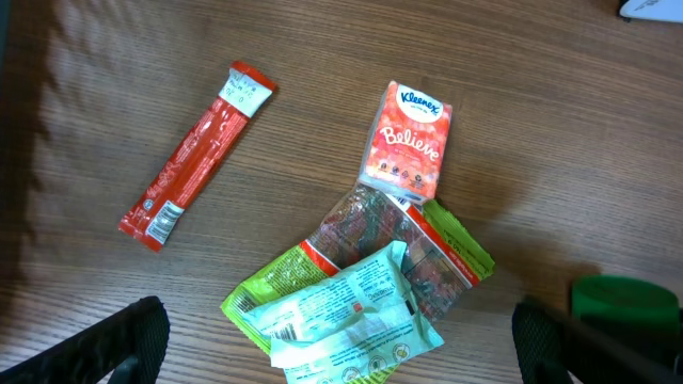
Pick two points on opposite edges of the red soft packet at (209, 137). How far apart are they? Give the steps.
True size ≈ 15.3 cm
Edges: (137, 239), (257, 71)
Apparent size = √((257 − 137)² + (239 − 71)²) = 206 px
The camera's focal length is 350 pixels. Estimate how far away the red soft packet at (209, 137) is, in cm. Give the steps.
Depth = focal length × true size / apparent size = 350 × 15.3 / 206 = 26.0 cm
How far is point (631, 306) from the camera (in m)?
0.241
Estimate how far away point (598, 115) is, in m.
0.293
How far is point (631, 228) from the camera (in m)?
0.310
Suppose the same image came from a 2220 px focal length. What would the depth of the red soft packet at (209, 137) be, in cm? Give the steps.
Depth = focal length × true size / apparent size = 2220 × 15.3 / 206 = 164.9 cm
